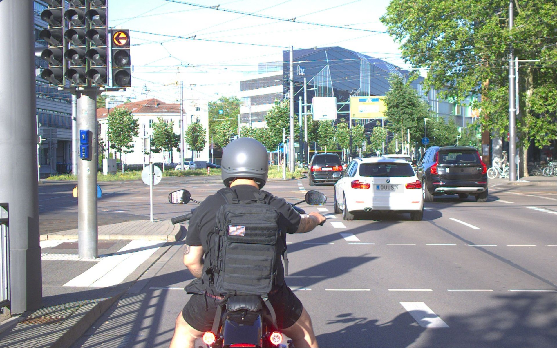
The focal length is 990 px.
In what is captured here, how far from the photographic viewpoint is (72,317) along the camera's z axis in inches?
337

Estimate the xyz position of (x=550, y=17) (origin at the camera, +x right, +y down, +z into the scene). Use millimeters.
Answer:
(16526, -9165, 60048)

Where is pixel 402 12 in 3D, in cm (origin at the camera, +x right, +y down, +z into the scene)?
(823, -1028, 6493)

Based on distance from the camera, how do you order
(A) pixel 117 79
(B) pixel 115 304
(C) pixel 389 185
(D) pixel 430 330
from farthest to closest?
(C) pixel 389 185 → (A) pixel 117 79 → (B) pixel 115 304 → (D) pixel 430 330

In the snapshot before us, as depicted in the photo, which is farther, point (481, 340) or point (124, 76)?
point (124, 76)

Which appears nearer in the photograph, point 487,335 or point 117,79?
point 487,335

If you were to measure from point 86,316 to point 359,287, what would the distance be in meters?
3.95

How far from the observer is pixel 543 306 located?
1017 centimetres

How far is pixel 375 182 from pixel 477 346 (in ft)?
44.4

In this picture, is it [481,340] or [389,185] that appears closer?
[481,340]

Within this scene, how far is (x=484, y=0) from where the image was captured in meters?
63.7

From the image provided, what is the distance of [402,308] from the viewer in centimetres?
1006

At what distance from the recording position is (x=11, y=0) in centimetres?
869

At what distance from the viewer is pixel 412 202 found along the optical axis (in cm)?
2144

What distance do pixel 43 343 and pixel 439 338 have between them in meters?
3.26

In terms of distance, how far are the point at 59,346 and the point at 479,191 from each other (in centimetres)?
2339

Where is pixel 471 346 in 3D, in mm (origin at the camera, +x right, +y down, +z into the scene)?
(1608, 1439, 8204)

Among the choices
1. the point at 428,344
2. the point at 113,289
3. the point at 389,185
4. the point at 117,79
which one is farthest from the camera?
the point at 389,185

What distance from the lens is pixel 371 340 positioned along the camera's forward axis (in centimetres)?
830

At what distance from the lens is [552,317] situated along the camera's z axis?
9548 millimetres

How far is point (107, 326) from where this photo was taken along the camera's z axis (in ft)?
28.9

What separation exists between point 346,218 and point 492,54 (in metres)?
42.3

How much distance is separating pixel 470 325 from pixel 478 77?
57.4m
